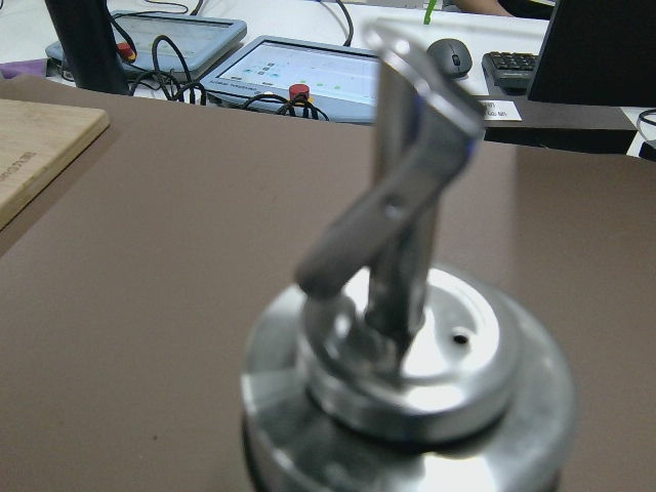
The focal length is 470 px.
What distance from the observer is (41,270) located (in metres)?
0.339

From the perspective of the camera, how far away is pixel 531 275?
0.336 m

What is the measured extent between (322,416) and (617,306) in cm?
23.4

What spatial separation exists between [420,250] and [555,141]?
18.55 inches

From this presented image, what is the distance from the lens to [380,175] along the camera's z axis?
15.6 cm

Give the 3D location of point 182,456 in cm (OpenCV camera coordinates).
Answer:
(-7.6, 11.0, 24.5)

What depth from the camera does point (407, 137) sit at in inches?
5.58

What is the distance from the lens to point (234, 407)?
0.265m

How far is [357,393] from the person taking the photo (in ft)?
0.588

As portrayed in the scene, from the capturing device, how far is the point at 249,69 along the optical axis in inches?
29.71

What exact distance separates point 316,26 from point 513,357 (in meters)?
0.914

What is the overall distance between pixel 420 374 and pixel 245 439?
11.9cm

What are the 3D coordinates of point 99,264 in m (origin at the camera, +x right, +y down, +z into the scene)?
(-0.166, 0.015, 0.343)

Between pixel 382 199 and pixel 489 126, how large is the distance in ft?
1.500

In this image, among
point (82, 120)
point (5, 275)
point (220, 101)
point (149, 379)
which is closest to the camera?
point (149, 379)

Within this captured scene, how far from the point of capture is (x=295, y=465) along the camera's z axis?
17.9cm

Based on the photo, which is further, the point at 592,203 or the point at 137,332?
the point at 592,203

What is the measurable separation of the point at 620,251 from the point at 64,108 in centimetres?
51.9

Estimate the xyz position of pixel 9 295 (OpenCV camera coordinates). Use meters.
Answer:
(-0.218, 0.035, 0.322)

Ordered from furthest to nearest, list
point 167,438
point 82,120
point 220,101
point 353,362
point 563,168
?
point 220,101, point 82,120, point 563,168, point 167,438, point 353,362

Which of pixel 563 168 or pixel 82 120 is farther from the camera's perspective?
pixel 82 120

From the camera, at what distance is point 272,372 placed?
8.17 inches

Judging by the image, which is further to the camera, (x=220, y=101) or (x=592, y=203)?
(x=220, y=101)
